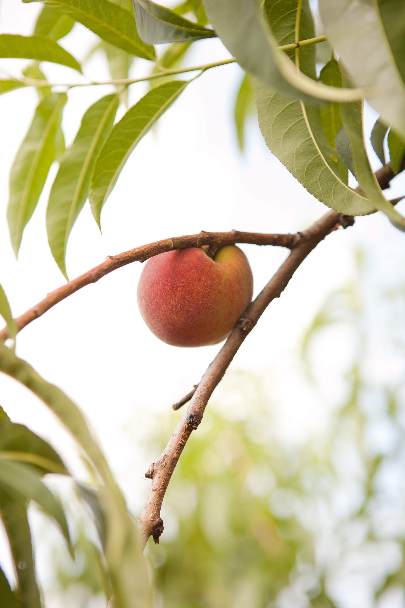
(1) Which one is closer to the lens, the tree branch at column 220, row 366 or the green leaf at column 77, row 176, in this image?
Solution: tree branch
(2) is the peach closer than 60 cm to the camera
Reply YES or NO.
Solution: YES.
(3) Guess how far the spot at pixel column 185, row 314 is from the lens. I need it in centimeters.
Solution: 36
